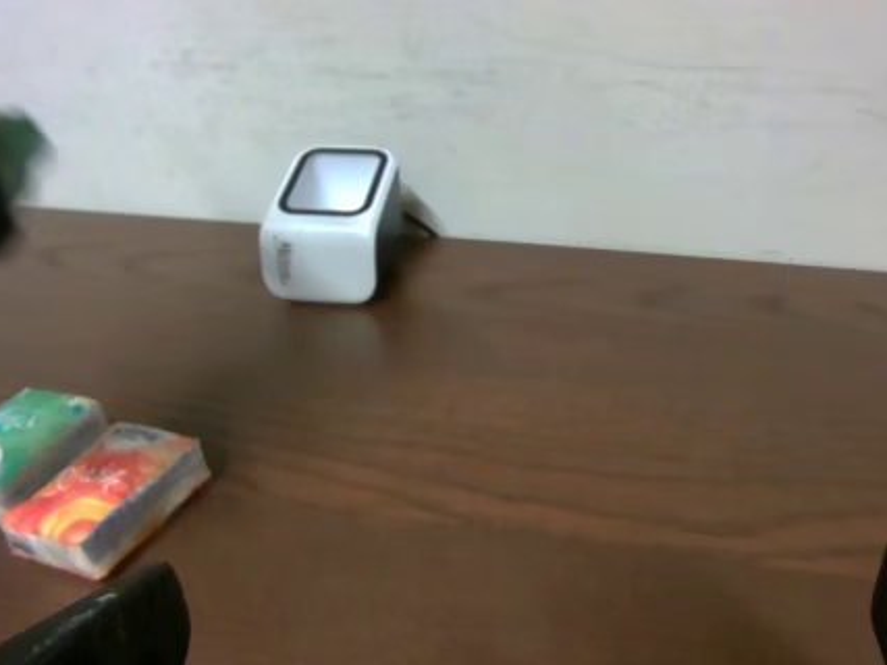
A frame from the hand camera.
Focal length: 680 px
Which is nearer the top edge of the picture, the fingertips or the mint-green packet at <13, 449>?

The mint-green packet at <13, 449> is closer to the top edge than the fingertips.

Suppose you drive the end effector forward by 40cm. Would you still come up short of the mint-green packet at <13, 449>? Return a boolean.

False

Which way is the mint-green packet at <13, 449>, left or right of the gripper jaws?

I'm going with left.

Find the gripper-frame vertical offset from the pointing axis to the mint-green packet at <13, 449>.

Move 9.6cm down.

